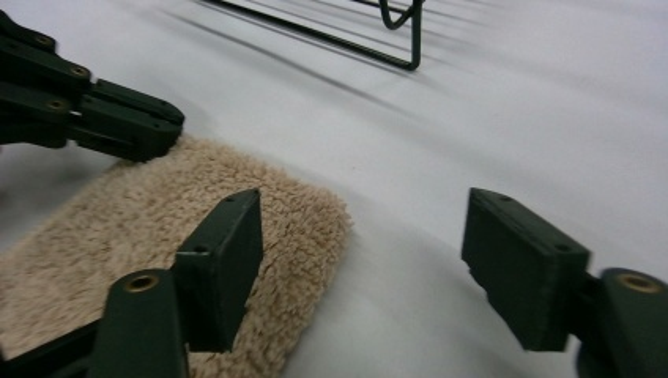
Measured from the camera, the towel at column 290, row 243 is 11.1 cm away.
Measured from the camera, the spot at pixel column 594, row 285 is 6.4 cm away.
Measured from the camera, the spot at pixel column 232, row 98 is 19.6 cm away.
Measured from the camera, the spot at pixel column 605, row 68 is 15.7 cm away.
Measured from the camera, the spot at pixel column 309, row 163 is 16.0 cm away.
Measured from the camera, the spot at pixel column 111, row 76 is 23.3 cm away.
